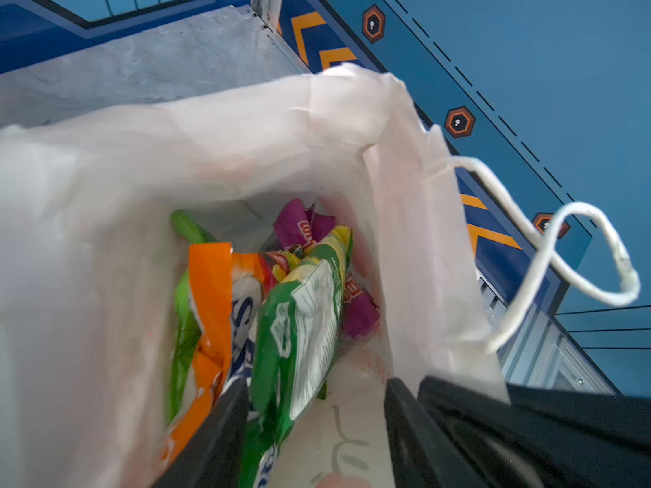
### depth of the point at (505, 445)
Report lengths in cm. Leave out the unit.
9.0

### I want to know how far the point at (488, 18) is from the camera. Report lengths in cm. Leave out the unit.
33.1

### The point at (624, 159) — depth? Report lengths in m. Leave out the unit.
0.322

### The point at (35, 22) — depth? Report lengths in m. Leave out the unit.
0.325

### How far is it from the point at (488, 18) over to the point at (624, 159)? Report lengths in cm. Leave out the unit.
21.9

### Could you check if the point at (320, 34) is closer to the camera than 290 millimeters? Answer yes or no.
no

